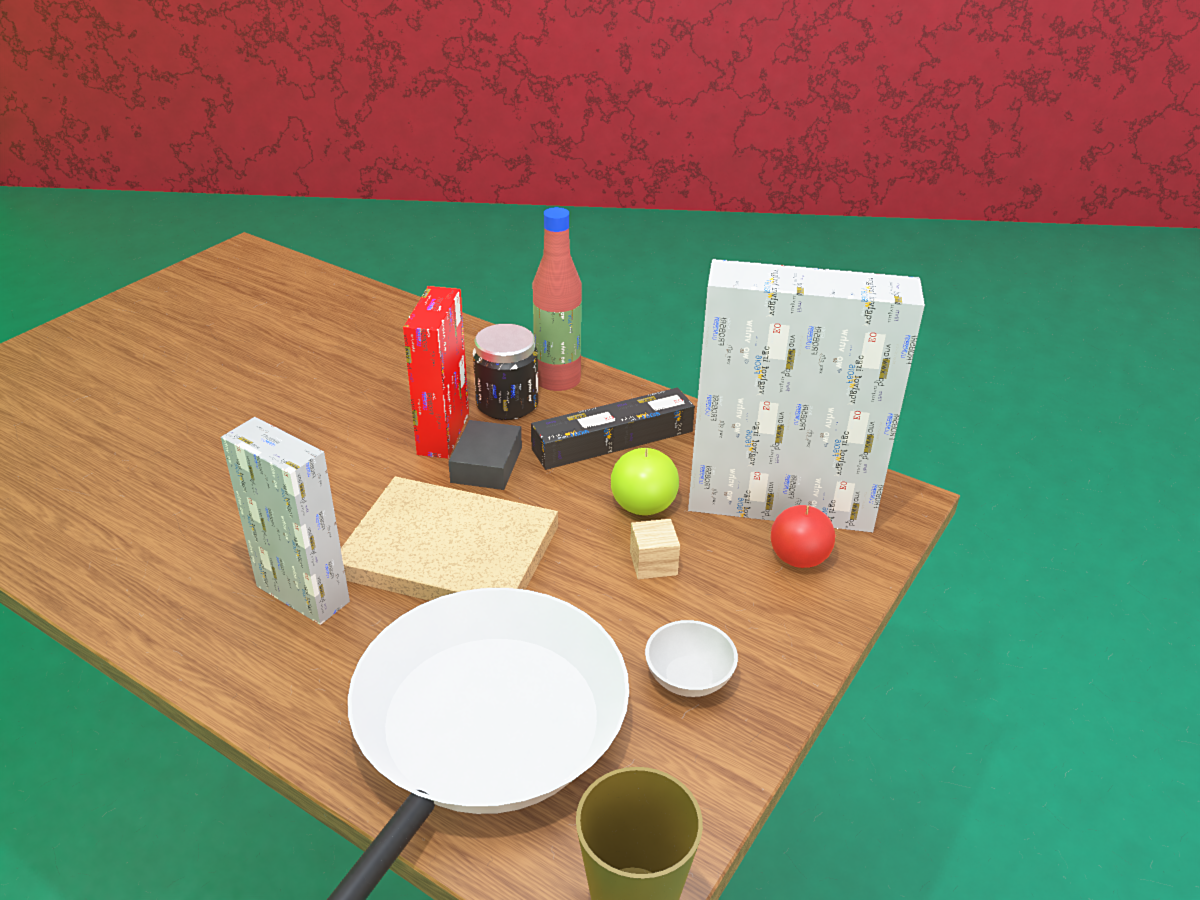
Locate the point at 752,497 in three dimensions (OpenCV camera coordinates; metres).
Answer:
(0.165, 0.051, 1.153)

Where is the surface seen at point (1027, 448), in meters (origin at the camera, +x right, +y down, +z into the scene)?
(1.072, -0.004, 2.671)

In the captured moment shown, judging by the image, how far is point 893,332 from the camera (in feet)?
3.311

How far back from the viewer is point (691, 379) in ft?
9.508

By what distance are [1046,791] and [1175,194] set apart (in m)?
2.620

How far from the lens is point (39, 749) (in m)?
1.895

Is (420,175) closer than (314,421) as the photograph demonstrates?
No

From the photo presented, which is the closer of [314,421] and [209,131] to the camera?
[314,421]

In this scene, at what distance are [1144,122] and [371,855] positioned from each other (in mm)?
3648

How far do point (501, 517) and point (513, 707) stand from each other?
0.240 meters

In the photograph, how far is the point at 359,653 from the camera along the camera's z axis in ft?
3.295

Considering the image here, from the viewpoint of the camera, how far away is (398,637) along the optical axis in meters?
0.975

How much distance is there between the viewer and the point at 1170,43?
3.369 meters

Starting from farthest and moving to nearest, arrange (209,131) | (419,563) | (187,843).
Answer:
(209,131) → (187,843) → (419,563)

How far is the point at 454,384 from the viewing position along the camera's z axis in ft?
4.058

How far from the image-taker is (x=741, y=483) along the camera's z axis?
1144mm

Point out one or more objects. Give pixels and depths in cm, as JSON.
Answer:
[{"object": "jar", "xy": [505, 371], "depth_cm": 126.3}]

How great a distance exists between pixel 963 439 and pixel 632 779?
2133 mm
